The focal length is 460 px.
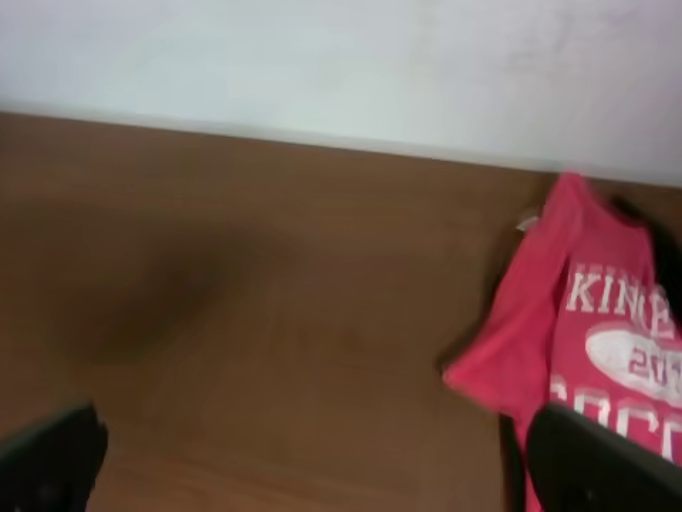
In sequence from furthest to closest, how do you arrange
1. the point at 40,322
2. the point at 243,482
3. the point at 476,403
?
the point at 40,322
the point at 476,403
the point at 243,482

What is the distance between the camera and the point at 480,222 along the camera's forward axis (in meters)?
0.533

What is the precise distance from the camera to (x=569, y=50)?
1.493 ft

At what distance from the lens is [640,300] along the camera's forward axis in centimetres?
44.3

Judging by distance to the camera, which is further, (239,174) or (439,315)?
(239,174)

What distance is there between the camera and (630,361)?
1.319 feet

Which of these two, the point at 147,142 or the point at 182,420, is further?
the point at 147,142

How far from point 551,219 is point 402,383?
0.230 metres

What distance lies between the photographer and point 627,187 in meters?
0.568

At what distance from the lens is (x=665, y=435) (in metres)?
0.376

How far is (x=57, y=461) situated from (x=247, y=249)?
435 mm

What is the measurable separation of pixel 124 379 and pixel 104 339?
0.165ft

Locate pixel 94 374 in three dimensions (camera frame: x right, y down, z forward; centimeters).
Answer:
(-23.2, 11.2, 42.0)

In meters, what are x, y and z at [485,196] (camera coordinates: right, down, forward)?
(0.170, -0.070, 0.555)

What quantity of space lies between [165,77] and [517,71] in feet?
1.323

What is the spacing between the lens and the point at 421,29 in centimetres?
45.7

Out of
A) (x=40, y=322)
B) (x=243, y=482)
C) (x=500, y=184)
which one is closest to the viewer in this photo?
(x=243, y=482)

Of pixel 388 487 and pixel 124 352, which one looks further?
pixel 124 352

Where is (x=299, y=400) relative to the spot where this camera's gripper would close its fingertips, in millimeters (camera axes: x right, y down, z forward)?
(-32, 95, 317)

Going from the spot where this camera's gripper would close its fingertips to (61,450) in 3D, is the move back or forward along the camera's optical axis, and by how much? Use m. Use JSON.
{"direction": "back", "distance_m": 0.017}

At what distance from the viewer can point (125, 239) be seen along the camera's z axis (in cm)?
51.1

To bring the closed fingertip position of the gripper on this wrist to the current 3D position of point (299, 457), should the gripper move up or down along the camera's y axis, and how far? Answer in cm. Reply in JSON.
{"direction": "down", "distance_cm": 13.4}

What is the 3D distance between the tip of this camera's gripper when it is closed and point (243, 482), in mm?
324

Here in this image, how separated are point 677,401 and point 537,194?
10.16 inches

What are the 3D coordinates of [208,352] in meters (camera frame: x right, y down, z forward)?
(-0.128, 0.092, 0.436)

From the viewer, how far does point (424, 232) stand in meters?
0.524

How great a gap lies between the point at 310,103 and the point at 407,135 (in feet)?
0.408
